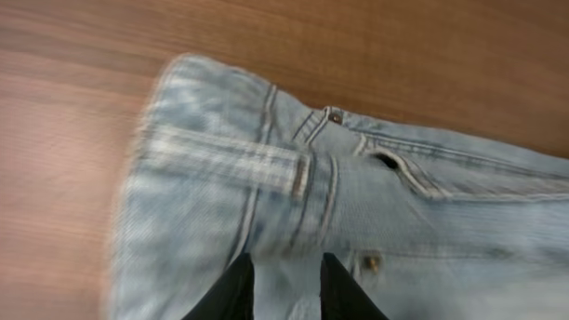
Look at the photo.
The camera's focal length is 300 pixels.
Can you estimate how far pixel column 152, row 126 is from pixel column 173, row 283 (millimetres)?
Around 93mm
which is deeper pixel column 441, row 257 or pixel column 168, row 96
Pixel column 441, row 257
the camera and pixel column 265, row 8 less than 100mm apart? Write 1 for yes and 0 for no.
0
